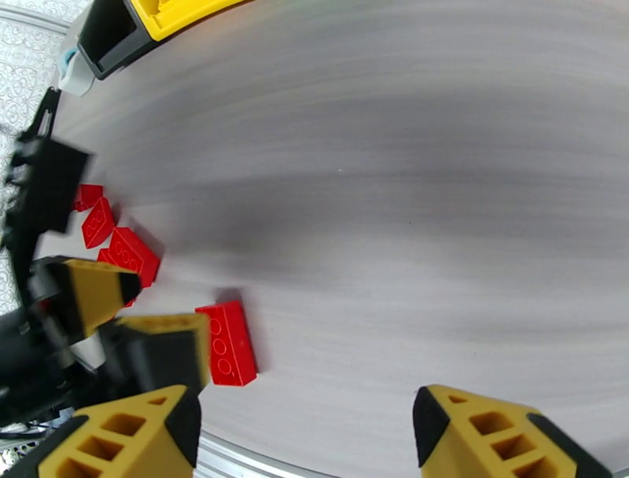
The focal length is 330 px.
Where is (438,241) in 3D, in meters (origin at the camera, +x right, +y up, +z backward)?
(0.075, 0.000, -0.190)

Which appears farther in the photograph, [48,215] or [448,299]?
[448,299]

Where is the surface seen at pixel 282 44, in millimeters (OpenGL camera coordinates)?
(-24, 159, -232)

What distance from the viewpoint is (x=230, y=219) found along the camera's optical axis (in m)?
0.254

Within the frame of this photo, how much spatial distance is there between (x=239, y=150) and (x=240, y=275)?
0.319 ft

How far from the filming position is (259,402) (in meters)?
0.248

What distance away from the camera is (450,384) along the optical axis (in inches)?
7.31

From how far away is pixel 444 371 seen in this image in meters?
0.188

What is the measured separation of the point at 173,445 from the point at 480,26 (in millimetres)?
272

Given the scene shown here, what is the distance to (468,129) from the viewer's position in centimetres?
17.8

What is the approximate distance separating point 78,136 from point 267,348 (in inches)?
16.79

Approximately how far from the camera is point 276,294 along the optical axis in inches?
9.38

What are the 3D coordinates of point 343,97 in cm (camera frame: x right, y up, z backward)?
(2.1, 9.9, -21.2)

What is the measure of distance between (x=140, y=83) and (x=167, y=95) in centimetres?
6.7

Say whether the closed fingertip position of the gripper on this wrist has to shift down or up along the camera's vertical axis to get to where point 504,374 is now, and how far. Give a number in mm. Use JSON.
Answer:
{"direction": "down", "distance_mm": 36}

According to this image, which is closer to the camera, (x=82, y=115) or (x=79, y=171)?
(x=79, y=171)

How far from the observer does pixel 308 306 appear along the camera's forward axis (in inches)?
8.96

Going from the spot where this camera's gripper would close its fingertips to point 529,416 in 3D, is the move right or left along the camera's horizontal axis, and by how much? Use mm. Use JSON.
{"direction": "right", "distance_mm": 52}

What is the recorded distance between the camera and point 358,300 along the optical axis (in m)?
0.212

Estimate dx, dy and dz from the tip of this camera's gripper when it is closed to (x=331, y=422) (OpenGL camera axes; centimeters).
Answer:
(1.2, -8.7, -13.2)

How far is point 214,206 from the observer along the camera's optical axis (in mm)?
261

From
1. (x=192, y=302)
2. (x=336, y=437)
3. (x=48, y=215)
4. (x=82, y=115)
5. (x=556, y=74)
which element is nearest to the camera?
(x=48, y=215)

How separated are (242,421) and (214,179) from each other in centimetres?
21.1

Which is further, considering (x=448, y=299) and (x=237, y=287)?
(x=237, y=287)

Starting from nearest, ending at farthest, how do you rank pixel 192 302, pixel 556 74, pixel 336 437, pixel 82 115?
pixel 556 74 → pixel 336 437 → pixel 192 302 → pixel 82 115

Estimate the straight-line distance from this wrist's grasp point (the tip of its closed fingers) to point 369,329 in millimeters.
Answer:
124

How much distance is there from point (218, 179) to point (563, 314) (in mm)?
270
